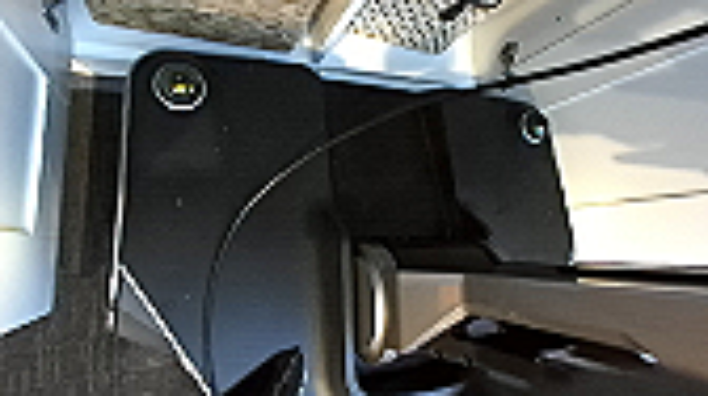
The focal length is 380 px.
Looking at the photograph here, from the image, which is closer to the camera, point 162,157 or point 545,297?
point 545,297

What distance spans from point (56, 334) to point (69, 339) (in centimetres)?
1.8

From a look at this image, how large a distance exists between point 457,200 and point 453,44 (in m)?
0.47

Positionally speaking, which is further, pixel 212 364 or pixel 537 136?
pixel 537 136

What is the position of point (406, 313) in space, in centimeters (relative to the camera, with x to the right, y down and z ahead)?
(5.2, 9.5, 34.1)

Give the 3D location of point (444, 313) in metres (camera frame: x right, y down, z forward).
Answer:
(0.078, 0.086, 0.307)

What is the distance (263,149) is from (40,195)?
0.26 m

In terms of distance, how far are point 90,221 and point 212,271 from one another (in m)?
0.35

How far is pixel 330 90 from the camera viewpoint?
559 millimetres

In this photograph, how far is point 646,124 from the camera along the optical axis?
1.923 feet

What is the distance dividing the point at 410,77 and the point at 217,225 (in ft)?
1.84

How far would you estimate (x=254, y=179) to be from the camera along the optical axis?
43.6 cm

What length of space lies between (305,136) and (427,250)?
0.674 ft

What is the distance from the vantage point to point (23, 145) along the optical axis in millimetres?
402

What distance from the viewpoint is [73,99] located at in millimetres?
609

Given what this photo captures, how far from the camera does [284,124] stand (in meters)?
0.47

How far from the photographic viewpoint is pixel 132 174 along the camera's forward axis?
386 millimetres

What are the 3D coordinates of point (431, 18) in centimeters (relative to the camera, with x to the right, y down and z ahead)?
(15.4, -35.4, 70.2)

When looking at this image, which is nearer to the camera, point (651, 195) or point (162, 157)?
point (162, 157)

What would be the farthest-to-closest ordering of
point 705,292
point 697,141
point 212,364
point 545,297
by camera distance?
point 697,141 > point 212,364 > point 545,297 > point 705,292

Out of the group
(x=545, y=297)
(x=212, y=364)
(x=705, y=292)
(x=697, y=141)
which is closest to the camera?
(x=705, y=292)

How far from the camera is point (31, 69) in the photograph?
0.41 meters

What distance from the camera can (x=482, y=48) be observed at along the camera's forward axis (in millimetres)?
842
